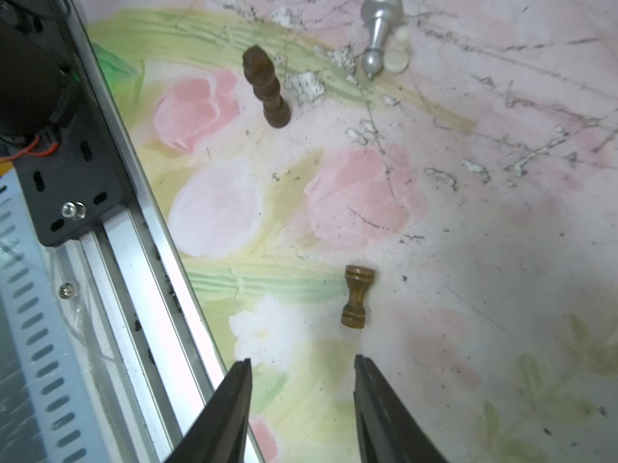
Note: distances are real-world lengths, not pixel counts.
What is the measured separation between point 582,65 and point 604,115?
31 mm

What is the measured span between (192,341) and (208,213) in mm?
78

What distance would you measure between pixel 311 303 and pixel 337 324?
0.063 ft

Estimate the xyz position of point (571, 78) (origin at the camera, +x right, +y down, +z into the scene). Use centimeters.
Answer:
(15.4, -8.4, 15.7)

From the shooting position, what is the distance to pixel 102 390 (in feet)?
0.533

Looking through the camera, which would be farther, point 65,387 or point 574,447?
point 65,387

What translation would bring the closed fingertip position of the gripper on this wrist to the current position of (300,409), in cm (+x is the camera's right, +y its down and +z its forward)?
(-0.2, 5.0, 5.9)

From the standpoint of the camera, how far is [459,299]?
0.501 feet

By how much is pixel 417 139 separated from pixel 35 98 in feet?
0.805

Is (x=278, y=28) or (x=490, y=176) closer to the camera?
(x=490, y=176)

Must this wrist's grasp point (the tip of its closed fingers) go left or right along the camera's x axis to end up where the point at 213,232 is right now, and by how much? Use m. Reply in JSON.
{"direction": "left", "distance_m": 0.061}

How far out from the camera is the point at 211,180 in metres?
0.173

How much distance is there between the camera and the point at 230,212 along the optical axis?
0.558 feet

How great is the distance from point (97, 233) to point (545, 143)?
29.3cm

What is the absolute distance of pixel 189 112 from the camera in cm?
18.0

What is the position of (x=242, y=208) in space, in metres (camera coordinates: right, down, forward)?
(-0.044, -0.014, 0.170)

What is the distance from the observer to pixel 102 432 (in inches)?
6.29

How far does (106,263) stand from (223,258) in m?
0.086

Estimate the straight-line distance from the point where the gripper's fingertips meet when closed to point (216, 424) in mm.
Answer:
38

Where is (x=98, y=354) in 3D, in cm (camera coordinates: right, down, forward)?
(-13.8, 7.5, 16.5)

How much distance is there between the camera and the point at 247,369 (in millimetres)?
90

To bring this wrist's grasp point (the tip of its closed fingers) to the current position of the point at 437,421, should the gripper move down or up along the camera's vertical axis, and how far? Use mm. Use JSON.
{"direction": "down", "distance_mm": 49}

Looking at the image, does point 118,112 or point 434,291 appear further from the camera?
point 118,112

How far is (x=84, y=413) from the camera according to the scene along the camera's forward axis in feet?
0.531

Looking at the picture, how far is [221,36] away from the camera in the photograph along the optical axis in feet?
0.600
